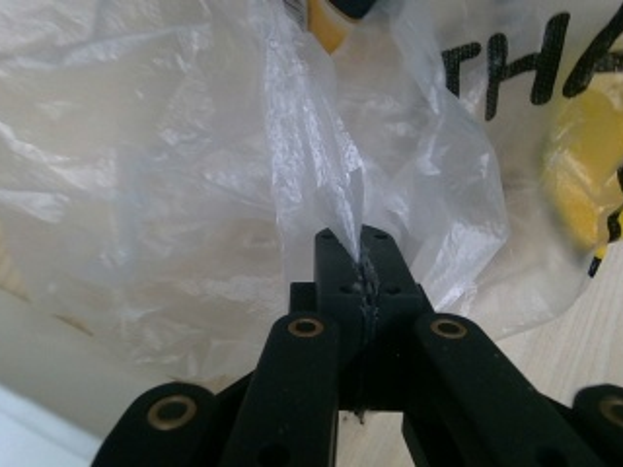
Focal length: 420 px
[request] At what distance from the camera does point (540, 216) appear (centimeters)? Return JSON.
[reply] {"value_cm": 15.9}
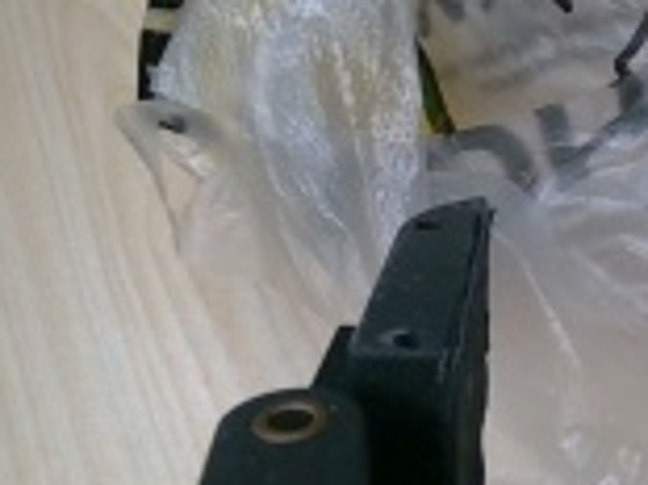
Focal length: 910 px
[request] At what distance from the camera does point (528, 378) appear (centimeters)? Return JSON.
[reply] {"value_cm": 16.4}
